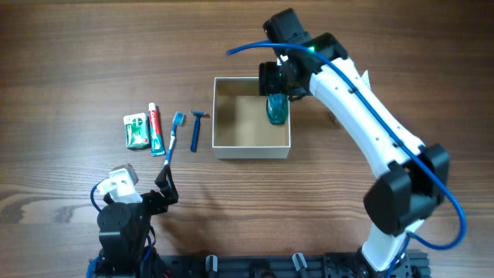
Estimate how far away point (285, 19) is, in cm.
58.5
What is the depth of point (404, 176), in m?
0.437
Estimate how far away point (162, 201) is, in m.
0.715
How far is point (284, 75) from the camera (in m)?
0.646
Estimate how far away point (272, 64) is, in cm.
70.8
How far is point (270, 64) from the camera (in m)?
0.708
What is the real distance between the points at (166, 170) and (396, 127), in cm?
47.6
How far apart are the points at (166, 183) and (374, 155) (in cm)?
41.4
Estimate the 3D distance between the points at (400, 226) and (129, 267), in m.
0.442
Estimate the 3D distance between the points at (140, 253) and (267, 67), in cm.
42.9
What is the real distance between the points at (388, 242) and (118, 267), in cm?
45.4
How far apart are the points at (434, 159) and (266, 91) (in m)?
0.350
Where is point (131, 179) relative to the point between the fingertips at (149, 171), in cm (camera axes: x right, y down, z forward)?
-4.2, 2.0, 0.7
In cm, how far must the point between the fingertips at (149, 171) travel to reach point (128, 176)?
4.8
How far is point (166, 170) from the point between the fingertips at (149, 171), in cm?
6.0
